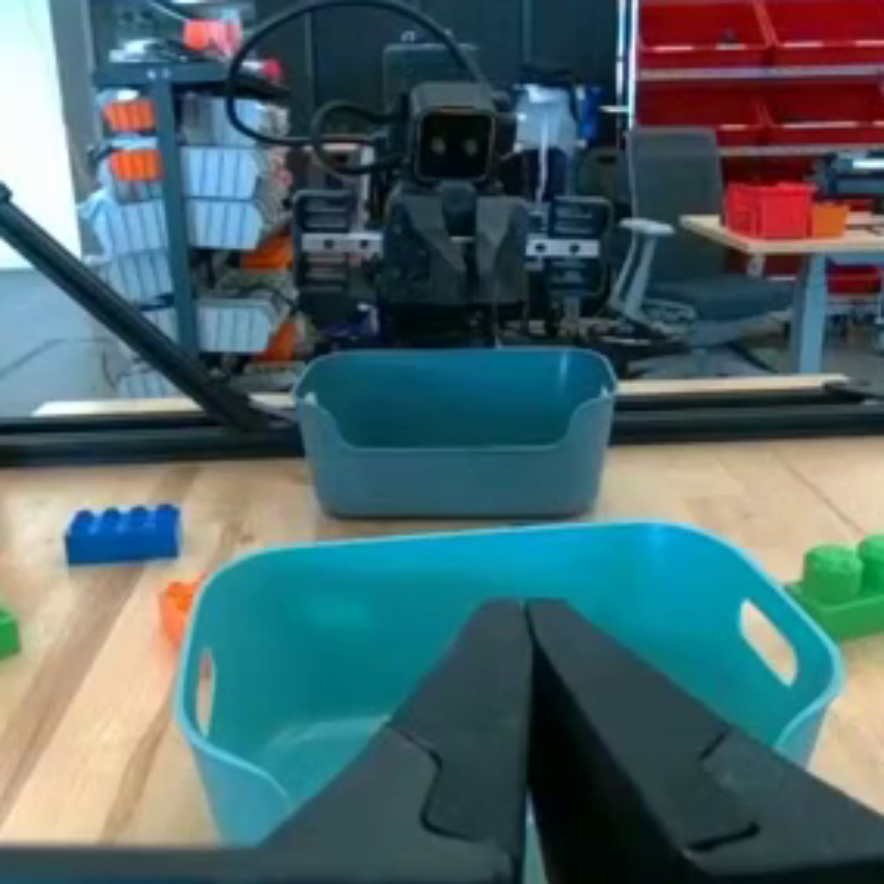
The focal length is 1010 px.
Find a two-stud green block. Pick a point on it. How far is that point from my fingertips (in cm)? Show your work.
Where the fingertips would meet: pixel (522, 639), depth ≈ 10.9 cm
Two-stud green block: pixel (863, 599), depth ≈ 47.4 cm
Forward = object depth - fingertip depth = 47.4 - 10.9 = 36.5 cm
Right of the fingertips ≈ 19.6 cm
Down from the fingertips ≈ 4.4 cm
Total distance = sqrt(forward^2 + right^2 + down^2) = sqrt(36.5^2 + 19.6^2 + 4.4^2) = 41.7 cm
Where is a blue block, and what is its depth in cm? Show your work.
Location: (116, 536)
Opposite edges: (65, 539), (180, 531)
Size in the image = sqrt((180 - 65)^2 + (539 - 531)^2) = 115 px
Real size ≈ 6.5 cm
Depth = focal length * real size / size in the image = 1010 * 6.5 / 115 = 57.1 cm
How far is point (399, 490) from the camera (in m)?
0.610
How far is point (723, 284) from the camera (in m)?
3.854
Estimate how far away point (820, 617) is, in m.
0.471
